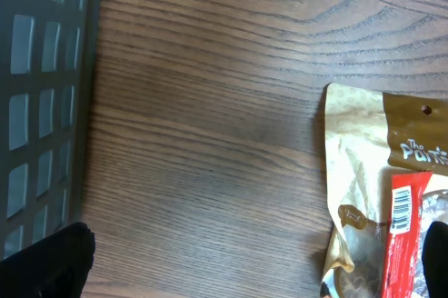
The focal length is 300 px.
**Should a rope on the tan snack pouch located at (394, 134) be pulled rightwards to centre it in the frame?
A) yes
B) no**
B)

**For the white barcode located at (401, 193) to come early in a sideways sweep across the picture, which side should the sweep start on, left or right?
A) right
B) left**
A)

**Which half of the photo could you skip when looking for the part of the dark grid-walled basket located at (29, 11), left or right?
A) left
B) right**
B)

